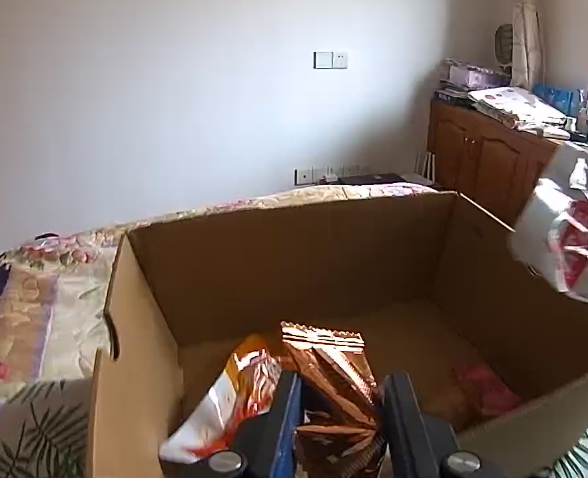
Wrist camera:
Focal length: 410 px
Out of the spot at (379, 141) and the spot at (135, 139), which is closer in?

the spot at (135, 139)

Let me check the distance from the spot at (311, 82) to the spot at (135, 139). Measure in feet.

approximately 2.8 ft

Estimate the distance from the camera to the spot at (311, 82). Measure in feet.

approximately 6.2 ft

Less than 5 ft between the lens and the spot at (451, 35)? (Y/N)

N

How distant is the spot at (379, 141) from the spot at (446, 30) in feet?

approximately 2.4 ft

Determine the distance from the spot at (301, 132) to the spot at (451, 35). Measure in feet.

approximately 3.3 ft

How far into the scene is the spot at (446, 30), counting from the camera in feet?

approximately 6.2 ft

